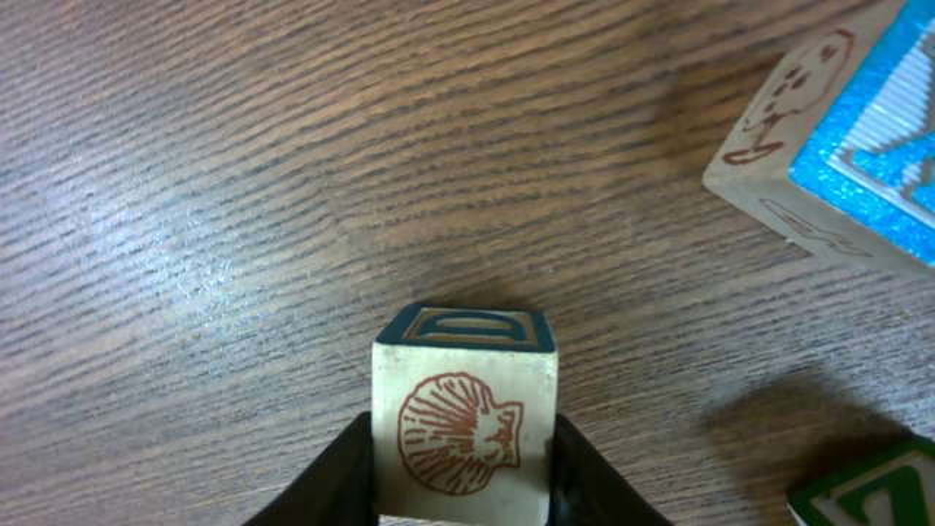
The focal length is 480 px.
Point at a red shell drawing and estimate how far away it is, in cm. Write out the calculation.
Location: (459, 428)
Edge pixels: (455, 496), (463, 373)
Apparent size = sqrt((463 - 455)^2 + (496 - 373)^2) = 123 px
True size: about 2.1 cm
Distance = focal length * true size / apparent size = 480 * 2.1 / 123 = 8.2 cm
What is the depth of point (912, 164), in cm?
6.3
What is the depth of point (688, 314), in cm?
9.8
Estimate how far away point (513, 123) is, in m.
0.097
